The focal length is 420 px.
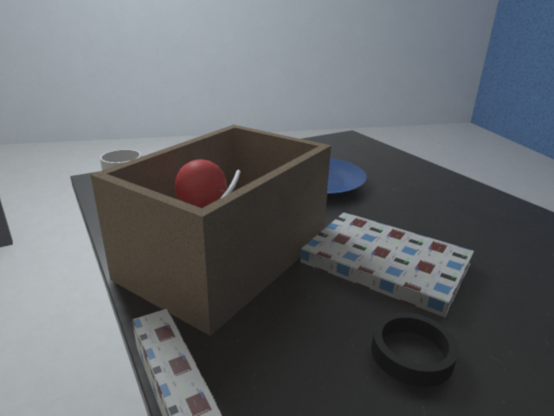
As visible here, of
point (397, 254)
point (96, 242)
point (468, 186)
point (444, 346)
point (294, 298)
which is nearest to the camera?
point (444, 346)

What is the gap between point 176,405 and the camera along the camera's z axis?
1.282 feet

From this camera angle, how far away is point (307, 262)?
2.224 feet

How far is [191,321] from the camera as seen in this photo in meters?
0.545

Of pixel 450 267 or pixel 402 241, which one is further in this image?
pixel 402 241

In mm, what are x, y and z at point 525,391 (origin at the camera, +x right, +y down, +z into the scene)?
(272, 201, 473)

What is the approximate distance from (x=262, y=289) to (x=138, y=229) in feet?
0.649

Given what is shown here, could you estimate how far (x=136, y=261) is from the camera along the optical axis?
569mm

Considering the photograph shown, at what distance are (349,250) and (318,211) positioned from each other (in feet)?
0.280

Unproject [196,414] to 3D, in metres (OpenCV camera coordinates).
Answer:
(-0.073, 0.187, 0.383)

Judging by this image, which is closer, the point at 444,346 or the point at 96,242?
the point at 444,346

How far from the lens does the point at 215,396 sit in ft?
1.489

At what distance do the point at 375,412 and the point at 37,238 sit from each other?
87.56 inches

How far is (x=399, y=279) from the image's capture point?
608 mm

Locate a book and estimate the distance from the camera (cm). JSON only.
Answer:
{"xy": [390, 261], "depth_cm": 64.9}

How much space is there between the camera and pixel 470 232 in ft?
2.576

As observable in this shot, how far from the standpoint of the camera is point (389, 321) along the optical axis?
1.748 feet

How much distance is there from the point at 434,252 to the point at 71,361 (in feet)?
4.414
